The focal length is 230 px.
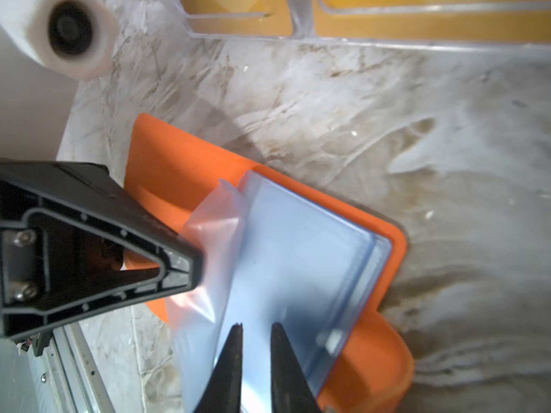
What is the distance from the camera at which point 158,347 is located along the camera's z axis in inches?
6.22

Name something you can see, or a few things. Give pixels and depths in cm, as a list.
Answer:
- bluish sleeves (306, 257): 10.1 cm

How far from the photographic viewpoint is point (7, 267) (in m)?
0.08

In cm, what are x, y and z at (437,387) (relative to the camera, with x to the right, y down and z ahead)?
(5.3, 5.6, 8.1)

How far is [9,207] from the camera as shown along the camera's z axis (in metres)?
0.08

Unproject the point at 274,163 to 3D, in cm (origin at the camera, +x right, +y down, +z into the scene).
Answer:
(-0.1, -2.1, 11.9)

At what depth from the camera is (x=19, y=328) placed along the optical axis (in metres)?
0.08

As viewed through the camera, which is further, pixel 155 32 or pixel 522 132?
pixel 155 32

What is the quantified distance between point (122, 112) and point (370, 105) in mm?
223

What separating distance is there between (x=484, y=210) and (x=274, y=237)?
0.244ft

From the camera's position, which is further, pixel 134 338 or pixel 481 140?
pixel 134 338

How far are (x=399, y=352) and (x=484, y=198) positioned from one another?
5.5cm

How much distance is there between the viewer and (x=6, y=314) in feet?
0.26

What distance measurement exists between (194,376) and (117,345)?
0.12m

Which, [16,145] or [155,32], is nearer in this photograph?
[16,145]

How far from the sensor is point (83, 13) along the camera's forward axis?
85mm

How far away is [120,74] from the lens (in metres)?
0.22

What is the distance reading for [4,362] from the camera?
0.37 meters
